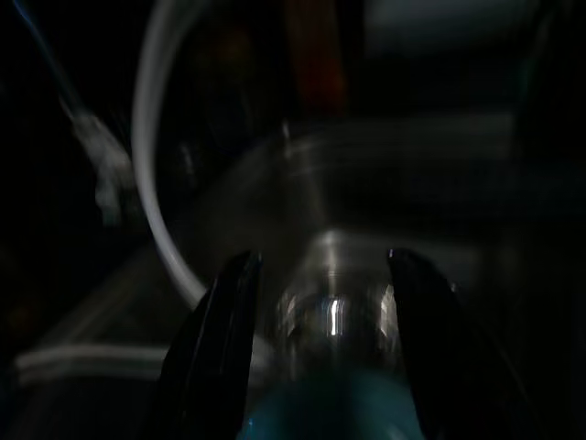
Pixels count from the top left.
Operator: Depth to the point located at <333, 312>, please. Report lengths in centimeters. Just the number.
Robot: 47.9
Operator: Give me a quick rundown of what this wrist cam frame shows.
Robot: The frame is very dark and motion-blurred. Two black gripper fingers point into the view with a rounded teal shape between them at the bottom edge, and a shiny reflective area lies just beyond. A pale cable or tube curves down the left side, and there's a dim reddish-orange patch near the top.
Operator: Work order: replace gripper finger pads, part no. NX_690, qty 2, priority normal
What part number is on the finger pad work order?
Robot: NX_690
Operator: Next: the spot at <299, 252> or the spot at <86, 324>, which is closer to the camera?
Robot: spot at <86, 324>
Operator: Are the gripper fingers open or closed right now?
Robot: Open, with a gap between them
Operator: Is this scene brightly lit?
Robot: No, it's very dark.
